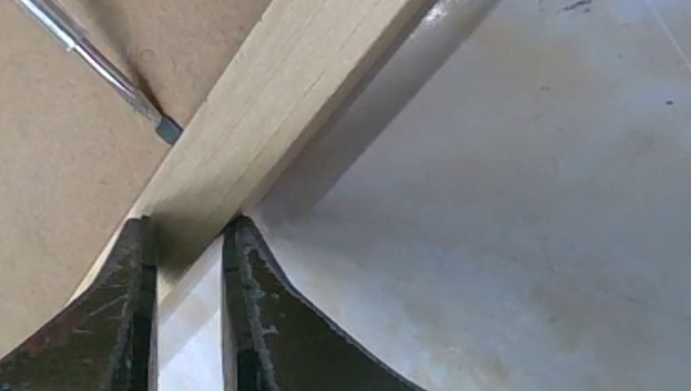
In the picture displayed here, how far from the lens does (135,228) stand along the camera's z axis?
128mm

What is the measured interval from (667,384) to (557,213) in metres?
0.030

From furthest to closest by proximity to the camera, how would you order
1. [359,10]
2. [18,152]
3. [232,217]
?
[18,152], [232,217], [359,10]

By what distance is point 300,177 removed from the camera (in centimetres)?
14.4

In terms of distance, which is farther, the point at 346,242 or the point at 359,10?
the point at 346,242

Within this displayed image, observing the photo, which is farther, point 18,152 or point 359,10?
point 18,152

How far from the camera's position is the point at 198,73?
133 millimetres

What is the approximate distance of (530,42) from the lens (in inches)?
4.55

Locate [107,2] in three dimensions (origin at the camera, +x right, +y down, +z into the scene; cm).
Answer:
(-4.1, -3.3, 13.4)

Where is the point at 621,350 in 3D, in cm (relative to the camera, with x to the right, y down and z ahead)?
(4.0, 2.3, 13.2)

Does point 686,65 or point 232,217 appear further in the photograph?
point 232,217

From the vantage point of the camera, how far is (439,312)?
14.4 centimetres

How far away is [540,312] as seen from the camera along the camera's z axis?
5.33 inches

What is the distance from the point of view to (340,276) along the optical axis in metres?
0.150

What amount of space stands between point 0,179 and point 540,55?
0.116 meters

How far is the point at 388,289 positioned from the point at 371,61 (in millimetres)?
46

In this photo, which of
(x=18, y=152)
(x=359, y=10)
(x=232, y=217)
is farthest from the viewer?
(x=18, y=152)

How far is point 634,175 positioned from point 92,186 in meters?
0.097

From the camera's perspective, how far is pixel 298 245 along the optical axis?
15.0 centimetres

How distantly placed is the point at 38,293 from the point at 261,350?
11.3cm

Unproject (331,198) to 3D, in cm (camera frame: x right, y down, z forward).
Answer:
(-0.3, 0.0, 14.3)

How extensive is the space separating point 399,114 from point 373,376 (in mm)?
57

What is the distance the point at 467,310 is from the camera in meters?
0.141
